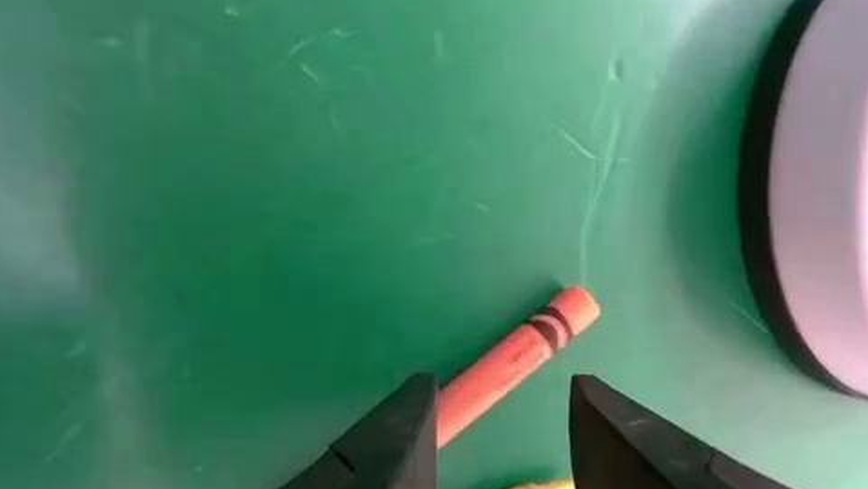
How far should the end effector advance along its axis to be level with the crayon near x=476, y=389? Approx. 0.009 metres
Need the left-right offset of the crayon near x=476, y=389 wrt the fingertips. Left 0.007 metres
